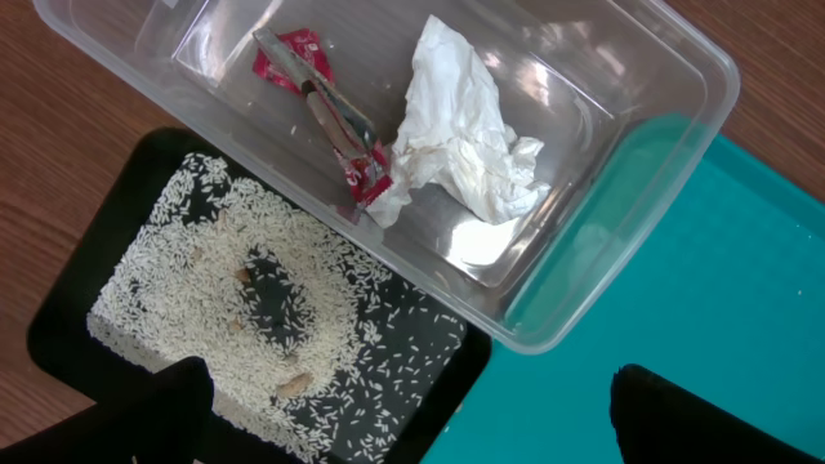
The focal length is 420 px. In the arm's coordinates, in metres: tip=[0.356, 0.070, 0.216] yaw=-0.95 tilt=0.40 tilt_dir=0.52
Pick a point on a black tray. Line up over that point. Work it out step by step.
Black tray: at (70, 355)
Spot straight below the gripper: (400, 262)
Gap right in the picture ≈ -0.237 m
Gap up in the picture ≈ -0.067 m
Picture right, in the arm's axes = (cos(yaw), sin(yaw)) = (cos(-0.95), sin(-0.95)) = (0.582, -0.813)
Picture up, in the arm's axes = (-sin(yaw), cos(yaw)) = (0.813, 0.582)
Move = gap right × picture right + gap up × picture up = -0.237 × (0.582, -0.813) + (-0.067) × (0.813, 0.582) = (-0.192, 0.154) m
Target = tip + move = (0.356, 0.070) + (-0.192, 0.154) = (0.164, 0.224) m
Distance to move = √((-0.192)² + 0.154²) = 0.246 m
Already lined up (within 0.02 m)? 0.246 ≥ 0.02, so no
